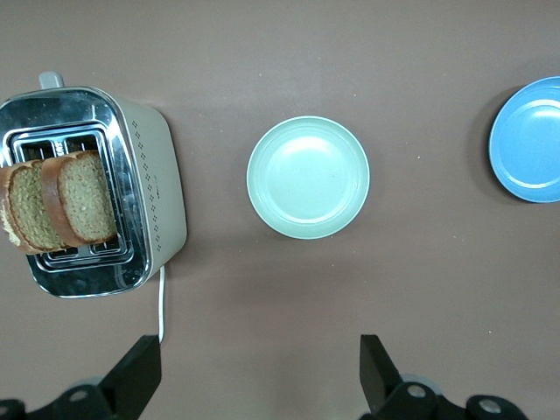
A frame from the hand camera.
If a hand at the photo's centre reaches for the toaster, does it go left or right?
A) right
B) left
B)

Trimming one side off the image so that the toaster stays in, which side goes, the right or left?
A) right
B) left
A)

